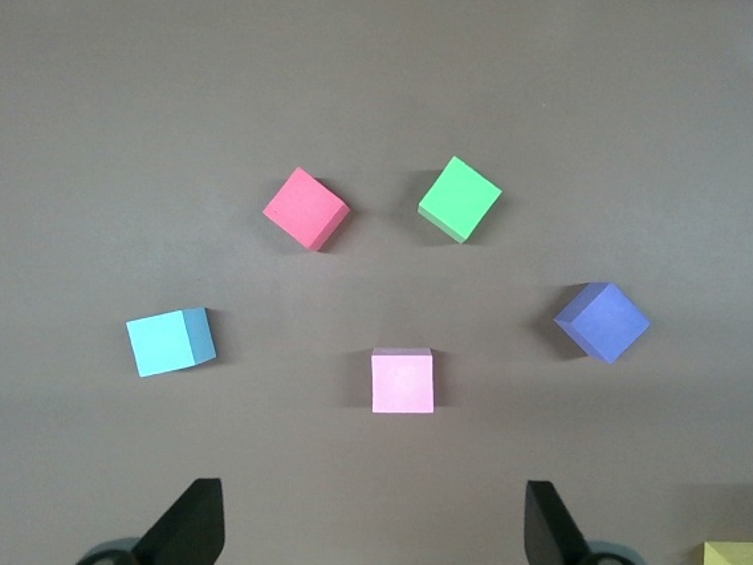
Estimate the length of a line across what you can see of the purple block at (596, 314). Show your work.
True size ≈ 7.4 cm
Opposite edges: (578, 296), (628, 346)
Apparent size = √((628 - 578)² + (346 - 296)²) = 71 px
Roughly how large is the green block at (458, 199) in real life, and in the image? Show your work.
True size ≈ 6.7 cm
Opposite edges: (438, 227), (478, 173)
Apparent size = √((478 - 438)² + (227 - 173)²) = 67 px
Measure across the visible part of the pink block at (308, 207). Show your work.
True size ≈ 5.9 cm
Opposite edges: (289, 232), (325, 187)
Apparent size = √((325 - 289)² + (232 - 187)²) = 58 px
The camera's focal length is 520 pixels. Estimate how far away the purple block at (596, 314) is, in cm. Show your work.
Distance = focal length · true size / apparent size = 520 · 7.4 / 71 = 54.2 cm
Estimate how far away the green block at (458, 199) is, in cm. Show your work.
Distance = focal length · true size / apparent size = 520 · 6.7 / 67 = 52.0 cm
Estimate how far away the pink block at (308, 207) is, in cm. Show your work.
Distance = focal length · true size / apparent size = 520 · 5.9 / 58 = 52.9 cm
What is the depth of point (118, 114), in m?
0.566
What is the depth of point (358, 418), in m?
0.592
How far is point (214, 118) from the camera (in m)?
0.566
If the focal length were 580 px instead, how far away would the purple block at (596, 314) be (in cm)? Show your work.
Distance = focal length · true size / apparent size = 580 · 7.4 / 71 = 60.5 cm
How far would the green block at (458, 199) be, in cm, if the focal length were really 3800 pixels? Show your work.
Distance = focal length · true size / apparent size = 3800 · 6.7 / 67 = 380.0 cm
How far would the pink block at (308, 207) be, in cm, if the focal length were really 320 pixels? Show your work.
Distance = focal length · true size / apparent size = 320 · 5.9 / 58 = 32.6 cm
